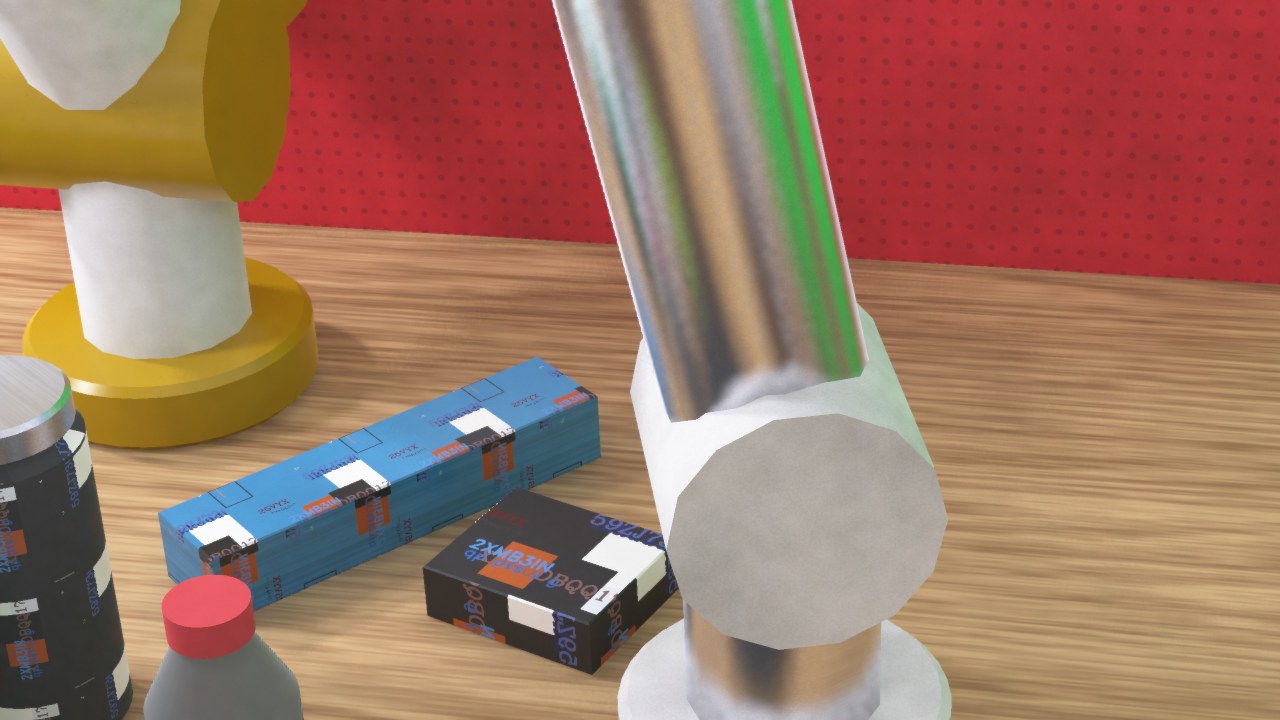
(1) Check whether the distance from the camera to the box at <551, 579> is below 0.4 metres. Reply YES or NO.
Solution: NO
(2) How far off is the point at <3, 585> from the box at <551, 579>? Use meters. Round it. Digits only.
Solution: 0.22
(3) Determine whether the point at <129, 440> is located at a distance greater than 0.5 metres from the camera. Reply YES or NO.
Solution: YES
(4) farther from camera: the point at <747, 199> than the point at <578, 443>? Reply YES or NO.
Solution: NO
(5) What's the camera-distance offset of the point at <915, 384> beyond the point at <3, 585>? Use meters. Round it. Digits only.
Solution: 0.27
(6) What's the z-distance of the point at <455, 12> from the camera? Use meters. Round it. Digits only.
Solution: 1.28
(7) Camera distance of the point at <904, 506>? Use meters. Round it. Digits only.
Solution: 0.83
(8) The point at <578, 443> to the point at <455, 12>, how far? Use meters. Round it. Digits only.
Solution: 0.27
